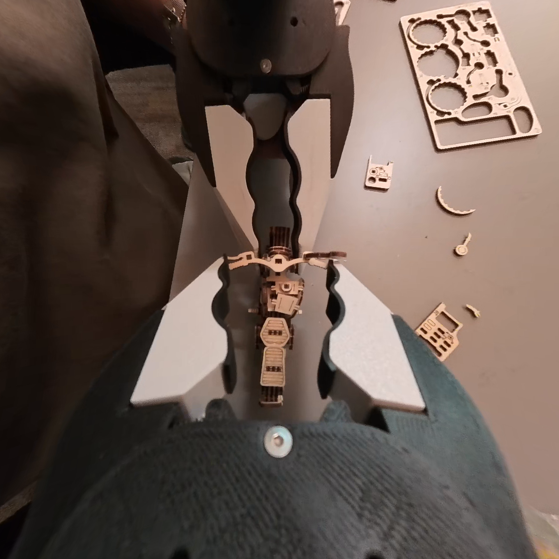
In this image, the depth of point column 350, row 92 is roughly 128 millimetres.
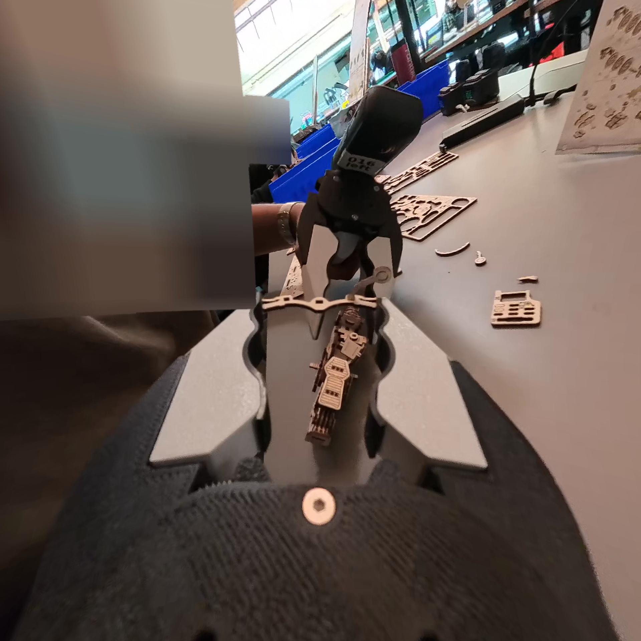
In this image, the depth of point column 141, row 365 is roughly 215 millimetres.
